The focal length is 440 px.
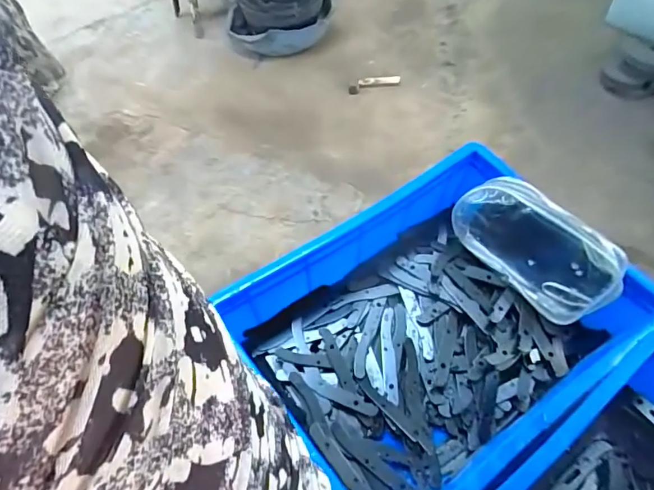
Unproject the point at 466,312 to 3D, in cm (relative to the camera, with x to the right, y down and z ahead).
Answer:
(17.8, 8.6, 55.8)

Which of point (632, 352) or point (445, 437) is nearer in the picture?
point (632, 352)

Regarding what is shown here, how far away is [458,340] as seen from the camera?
1.799 feet

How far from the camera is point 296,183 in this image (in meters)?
1.618

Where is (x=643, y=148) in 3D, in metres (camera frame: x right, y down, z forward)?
(1.140, -0.346, 1.577)

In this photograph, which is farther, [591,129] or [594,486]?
[591,129]

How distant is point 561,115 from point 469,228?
1526mm

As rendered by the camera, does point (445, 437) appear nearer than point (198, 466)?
No

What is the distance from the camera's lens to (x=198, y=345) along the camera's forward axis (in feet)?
0.471

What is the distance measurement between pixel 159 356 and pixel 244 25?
2.293 m

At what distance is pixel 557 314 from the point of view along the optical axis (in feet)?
1.738

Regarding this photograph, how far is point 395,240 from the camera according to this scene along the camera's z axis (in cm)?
61.8

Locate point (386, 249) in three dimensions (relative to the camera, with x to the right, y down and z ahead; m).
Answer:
(0.083, 0.007, 0.615)

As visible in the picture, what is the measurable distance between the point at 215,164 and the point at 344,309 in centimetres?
128.2

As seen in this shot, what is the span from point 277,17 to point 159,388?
211.9 centimetres

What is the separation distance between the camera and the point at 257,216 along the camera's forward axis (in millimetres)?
1598

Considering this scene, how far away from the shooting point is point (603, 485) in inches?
17.47

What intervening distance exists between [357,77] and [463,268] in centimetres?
159.5

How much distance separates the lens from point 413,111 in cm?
182.2

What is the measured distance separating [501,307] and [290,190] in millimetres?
1162

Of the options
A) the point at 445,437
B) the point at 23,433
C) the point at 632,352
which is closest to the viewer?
the point at 23,433

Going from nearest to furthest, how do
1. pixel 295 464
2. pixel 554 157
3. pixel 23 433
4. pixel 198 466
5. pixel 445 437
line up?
pixel 23 433 < pixel 198 466 < pixel 295 464 < pixel 445 437 < pixel 554 157

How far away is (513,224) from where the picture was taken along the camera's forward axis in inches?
20.90
